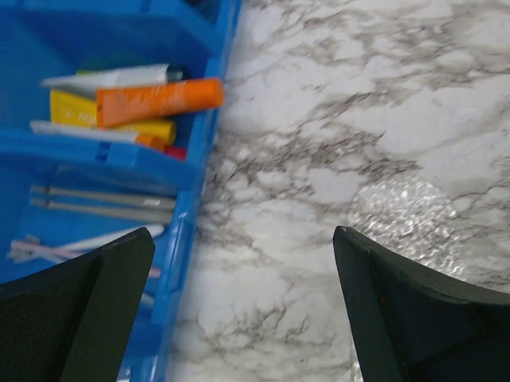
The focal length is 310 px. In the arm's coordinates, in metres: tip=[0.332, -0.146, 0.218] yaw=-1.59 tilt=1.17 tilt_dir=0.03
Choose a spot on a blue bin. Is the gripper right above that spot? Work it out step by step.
Blue bin: at (50, 37)
Spot straight below the gripper: (269, 264)
Gap right in the picture ~ -0.242 m
Gap up in the picture ~ 0.249 m
Picture right, in the arm's axes = (cos(yaw), sin(yaw)) = (cos(-1.59), sin(-1.59)) = (-0.019, -1.000)
Picture up, in the arm's axes = (-sin(yaw), cos(yaw)) = (1.000, -0.019)
Move = gap right * picture right + gap up * picture up = -0.242 * (-0.019, -1.000) + 0.249 * (1.000, -0.019) = (0.254, 0.237) m
New position = tip + move = (0.332, -0.146) + (0.254, 0.237) = (0.586, 0.091) m
Length of the move = sqrt(0.254**2 + 0.237**2) = 0.347 m
Lined up (within 0.02 m)? 0.347 >= 0.02, so no
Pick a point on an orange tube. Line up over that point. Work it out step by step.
Orange tube: at (121, 105)
Spot straight below the gripper: (269, 264)
Gap right in the picture ~ -0.152 m
Gap up in the picture ~ 0.163 m
Picture right, in the arm's axes = (cos(yaw), sin(yaw)) = (cos(-1.59), sin(-1.59)) = (-0.019, -1.000)
Picture up, in the arm's axes = (-sin(yaw), cos(yaw)) = (1.000, -0.019)
Move = gap right * picture right + gap up * picture up = -0.152 * (-0.019, -1.000) + 0.163 * (1.000, -0.019) = (0.166, 0.149) m
New position = tip + move = (0.332, -0.146) + (0.166, 0.149) = (0.498, 0.003) m
Length of the move = sqrt(0.166**2 + 0.149**2) = 0.223 m
Already lined up (within 0.02 m)? 0.223 >= 0.02, so no
